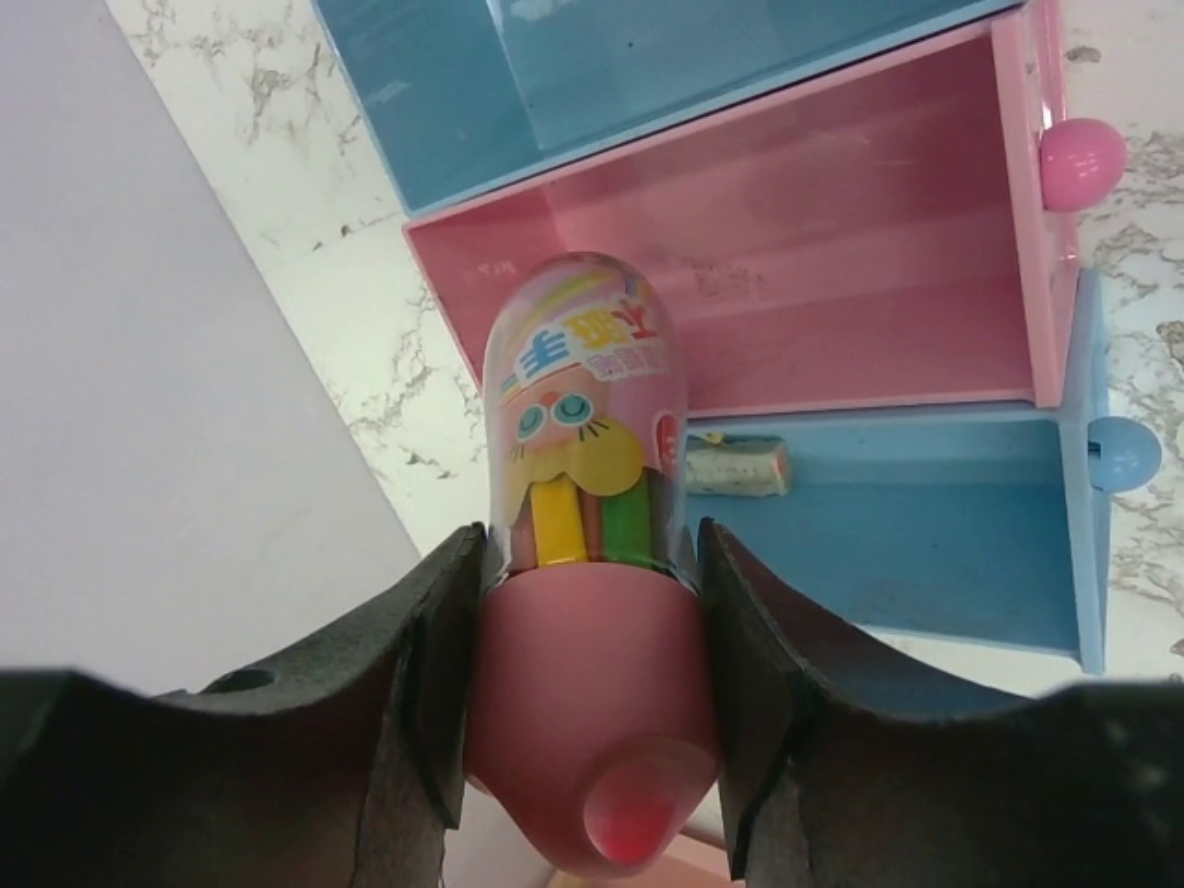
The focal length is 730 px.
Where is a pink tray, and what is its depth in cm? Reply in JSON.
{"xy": [848, 245], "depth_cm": 22.3}
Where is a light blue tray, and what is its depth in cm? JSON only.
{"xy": [483, 93], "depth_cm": 23.9}
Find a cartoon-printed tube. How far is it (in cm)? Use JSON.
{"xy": [589, 735], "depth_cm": 10.0}
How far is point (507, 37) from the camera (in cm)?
24.5
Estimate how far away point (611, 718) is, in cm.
10.1
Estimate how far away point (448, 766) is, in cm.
9.9
